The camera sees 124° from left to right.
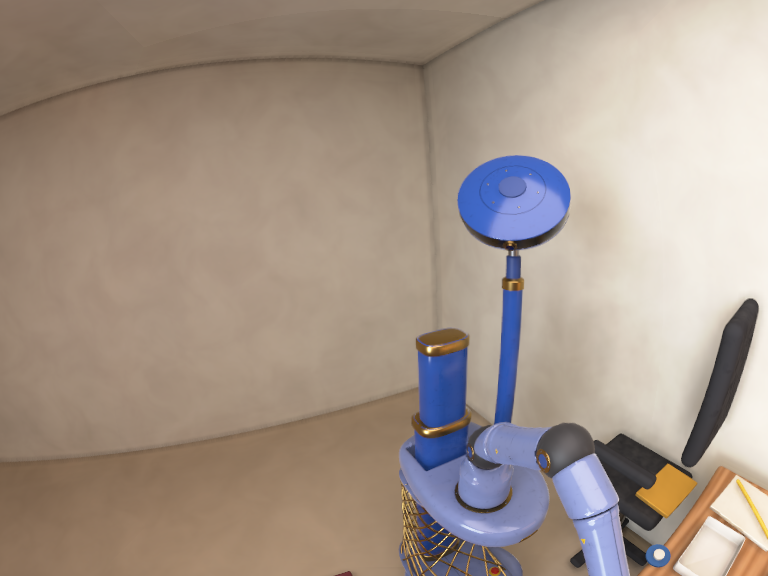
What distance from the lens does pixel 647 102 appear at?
38.44 inches

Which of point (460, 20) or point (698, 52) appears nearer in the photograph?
point (698, 52)

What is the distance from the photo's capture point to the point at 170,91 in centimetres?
170.7

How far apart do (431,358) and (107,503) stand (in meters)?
2.346

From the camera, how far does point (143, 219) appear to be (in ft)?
6.012

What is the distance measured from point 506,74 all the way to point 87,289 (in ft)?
9.355

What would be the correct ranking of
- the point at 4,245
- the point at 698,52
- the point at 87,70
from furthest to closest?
the point at 4,245 > the point at 87,70 > the point at 698,52

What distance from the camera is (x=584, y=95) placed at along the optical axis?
1.240 metres

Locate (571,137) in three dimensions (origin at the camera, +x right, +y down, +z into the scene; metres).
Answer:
(0.861, -0.691, 1.377)

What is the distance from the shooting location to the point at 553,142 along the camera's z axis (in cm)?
148.2

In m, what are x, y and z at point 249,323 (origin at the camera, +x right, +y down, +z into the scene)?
(-0.901, 0.238, 2.261)

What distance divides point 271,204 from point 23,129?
75.73 inches

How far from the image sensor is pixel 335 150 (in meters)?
2.238

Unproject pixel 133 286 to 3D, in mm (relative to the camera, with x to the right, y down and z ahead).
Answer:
(-1601, -10, 1886)

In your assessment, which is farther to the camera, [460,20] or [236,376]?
[236,376]

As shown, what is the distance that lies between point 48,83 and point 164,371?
6.724ft

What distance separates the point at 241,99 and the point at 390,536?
2.659m

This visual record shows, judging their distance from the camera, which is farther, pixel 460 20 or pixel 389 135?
pixel 389 135

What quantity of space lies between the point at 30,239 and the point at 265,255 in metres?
1.709

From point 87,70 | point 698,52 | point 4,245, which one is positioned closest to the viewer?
point 698,52

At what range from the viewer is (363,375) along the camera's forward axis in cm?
270.3

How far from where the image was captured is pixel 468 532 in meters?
0.730

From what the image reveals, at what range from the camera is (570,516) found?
396mm
